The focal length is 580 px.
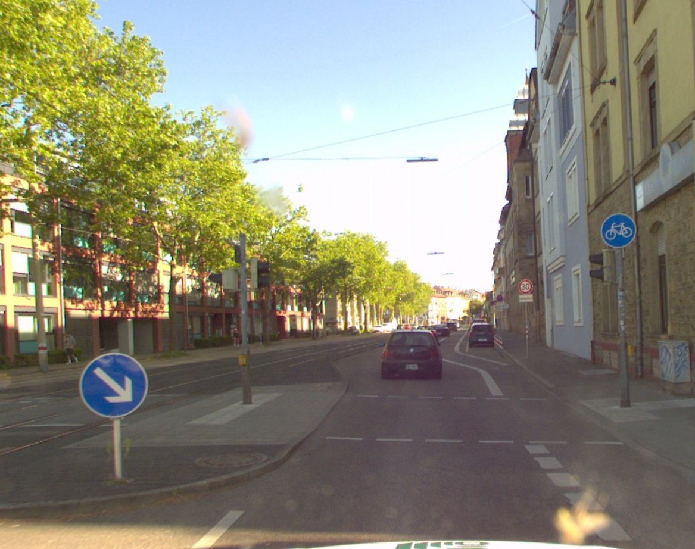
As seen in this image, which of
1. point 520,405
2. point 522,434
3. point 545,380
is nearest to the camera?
point 522,434

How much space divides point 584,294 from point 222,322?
145 ft

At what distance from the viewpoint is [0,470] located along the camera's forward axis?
680 cm

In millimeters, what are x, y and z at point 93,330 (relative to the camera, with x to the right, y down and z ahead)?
(-15964, 3727, 40075)

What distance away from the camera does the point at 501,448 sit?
22.5 ft

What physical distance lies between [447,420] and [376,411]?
157 centimetres

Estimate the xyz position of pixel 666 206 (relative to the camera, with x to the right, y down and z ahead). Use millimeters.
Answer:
(6713, -1432, 11389)

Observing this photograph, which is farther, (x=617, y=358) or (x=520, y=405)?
(x=617, y=358)

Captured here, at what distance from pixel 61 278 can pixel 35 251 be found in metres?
8.43

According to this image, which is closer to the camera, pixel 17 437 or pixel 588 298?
pixel 17 437

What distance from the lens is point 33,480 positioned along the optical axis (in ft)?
19.7

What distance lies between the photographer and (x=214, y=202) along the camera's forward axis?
1493 inches

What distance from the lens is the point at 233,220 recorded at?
40.5m

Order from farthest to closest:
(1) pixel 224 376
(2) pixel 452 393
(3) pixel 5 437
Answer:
(1) pixel 224 376
(2) pixel 452 393
(3) pixel 5 437

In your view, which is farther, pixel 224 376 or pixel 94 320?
pixel 94 320

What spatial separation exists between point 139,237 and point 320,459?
112 feet

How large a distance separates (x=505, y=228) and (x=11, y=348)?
4933cm

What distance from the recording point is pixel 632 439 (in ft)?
22.6

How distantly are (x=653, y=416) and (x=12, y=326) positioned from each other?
33.8 m

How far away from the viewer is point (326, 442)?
7.76 m

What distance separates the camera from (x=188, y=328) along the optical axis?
51.5m

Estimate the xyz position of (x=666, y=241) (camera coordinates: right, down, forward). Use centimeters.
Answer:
(676, -70, 1139)

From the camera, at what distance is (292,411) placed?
1039 cm
